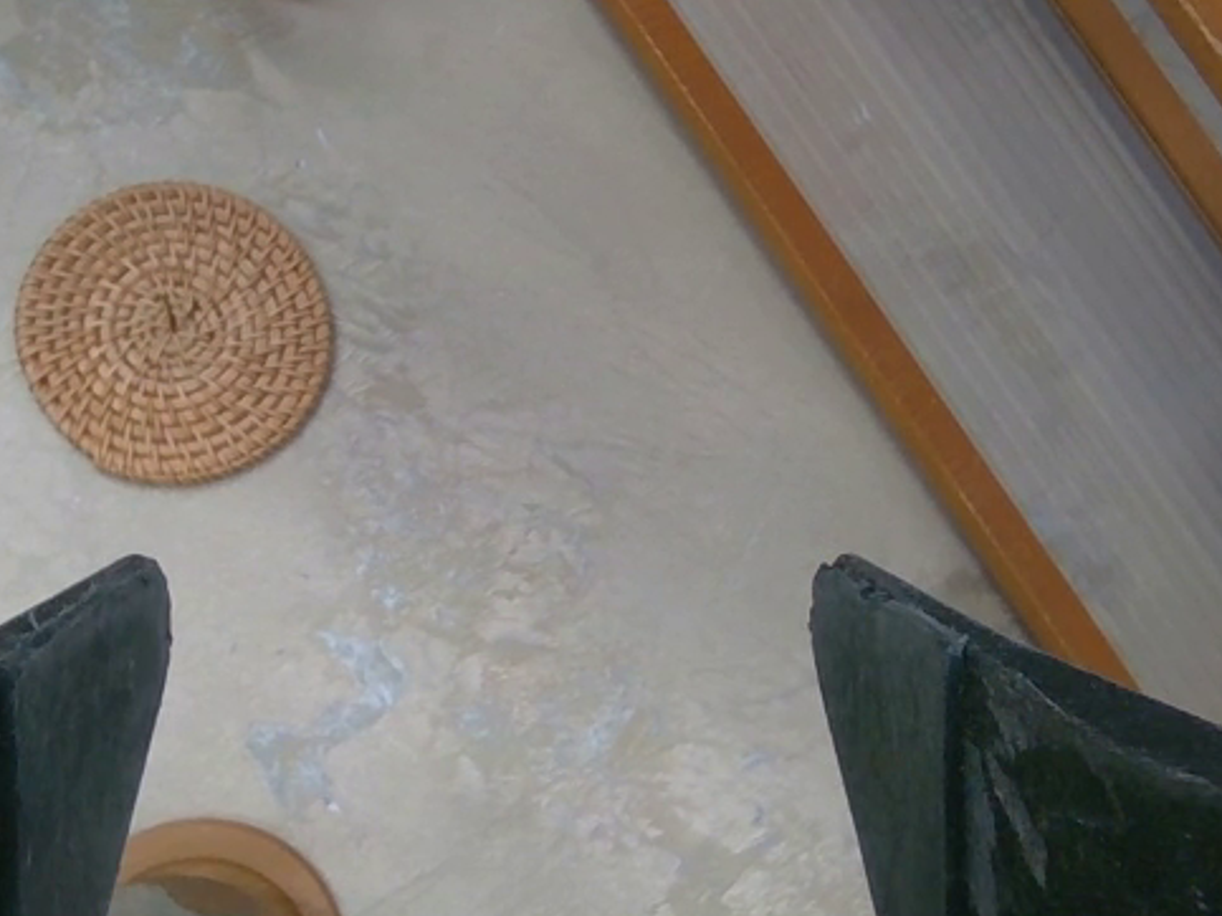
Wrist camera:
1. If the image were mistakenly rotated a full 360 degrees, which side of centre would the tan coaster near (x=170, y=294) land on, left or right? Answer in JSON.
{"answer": "left"}
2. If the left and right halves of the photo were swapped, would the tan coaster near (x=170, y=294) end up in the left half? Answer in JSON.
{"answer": "no"}
